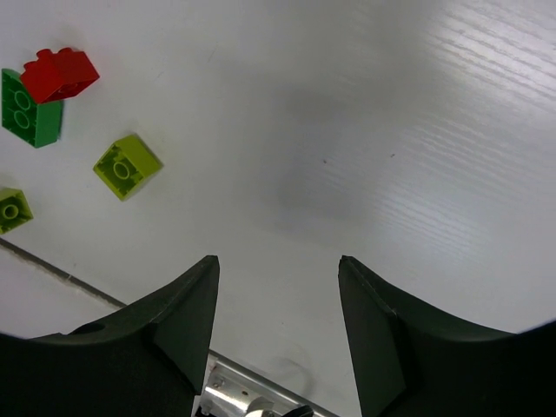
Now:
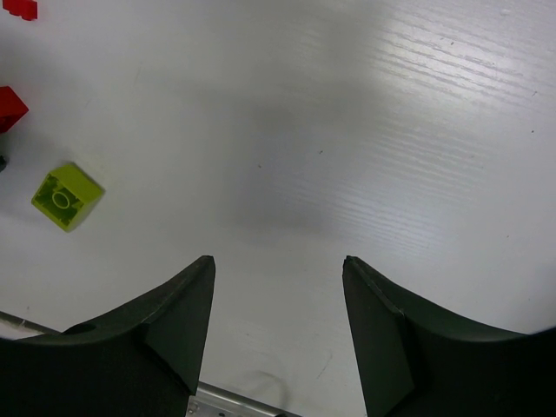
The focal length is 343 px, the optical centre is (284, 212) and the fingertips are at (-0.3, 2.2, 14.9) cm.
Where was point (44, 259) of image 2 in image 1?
[97, 223]
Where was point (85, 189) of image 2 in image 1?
[145, 162]
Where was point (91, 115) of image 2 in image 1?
[160, 89]
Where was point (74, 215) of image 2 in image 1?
[132, 186]
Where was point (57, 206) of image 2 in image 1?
[117, 176]
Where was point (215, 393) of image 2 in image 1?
[242, 373]
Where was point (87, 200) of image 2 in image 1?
[146, 173]
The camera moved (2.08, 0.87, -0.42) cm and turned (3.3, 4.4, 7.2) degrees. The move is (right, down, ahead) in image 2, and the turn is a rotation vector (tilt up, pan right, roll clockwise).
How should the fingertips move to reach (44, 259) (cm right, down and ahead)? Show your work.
Match in image 1: (97, 223)
Lens distortion: small, but there's too little parallax to triangulate reliably
Depth by eye ≈ 29.9 cm
Right of the camera ≈ -21.2 cm
Down from the camera ≈ 4.1 cm
Offset = (right, down, depth) − fingertips = (-21.2, 4.1, 29.9) − (-0.3, 2.2, 14.9) = (-20.9, 1.9, 15.0) cm
Would closing now pinch that exact spot? no
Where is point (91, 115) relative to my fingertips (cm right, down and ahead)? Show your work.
Match in image 1: (160, 89)
Lens distortion: small
Without the rotation = (160, 89) rotated by (-3.3, -4.4, -7.2) degrees = (118, 125)
Shift in x = 118 − 91 = 27 px
Pixels from centre = 118 − 284 = -166 px
Depth = (focal length × move right − pixels from centre × move ahead) ÷ shift = (343 × 2.08 − (-166) × (-0.42)) ÷ 27 = (713.44 − 69.72) ÷ 27 = 643.72 ÷ 27 = 23.8 cm
Right of the camera ≈ -13.5 cm
Down from the camera ≈ -6.9 cm
Offset = (right, down, depth) − fingertips = (-13.5, -6.9, 23.8) − (-0.3, 2.2, 14.9) = (-13.2, -9.1, 8.9) cm
Would closing now pinch that exact spot? no
